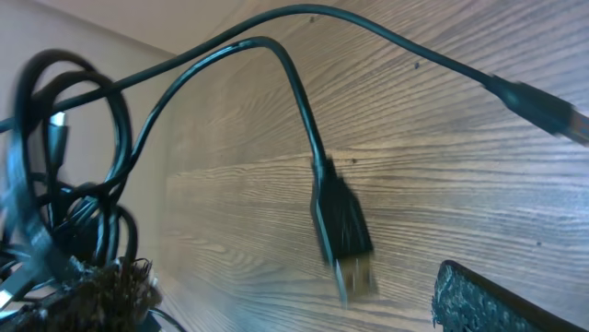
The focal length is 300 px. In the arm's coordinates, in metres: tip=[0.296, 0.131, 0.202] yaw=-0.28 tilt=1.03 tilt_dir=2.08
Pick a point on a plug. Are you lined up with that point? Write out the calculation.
Plug: at (550, 113)
Going straight down, the gripper lands at: (502, 250)
Error right in the picture ~ 0.042 m
Error up in the picture ~ 0.099 m
Picture right, in the arm's axes = (cos(yaw), sin(yaw)) = (cos(-0.28), sin(-0.28)) = (0.961, -0.276)
Picture up, in the arm's axes = (-sin(yaw), cos(yaw)) = (0.276, 0.961)
Move = error right * picture right + error up * picture up = 0.042 * (0.961, -0.276) + 0.099 * (0.276, 0.961) = (0.068, 0.084) m
New position = tip + move = (0.296, 0.131) + (0.068, 0.084) = (0.364, 0.215) m
Length of the move = sqrt(0.068**2 + 0.084**2) = 0.108 m
Lined up (within 0.02 m)? 0.108 >= 0.02, so no
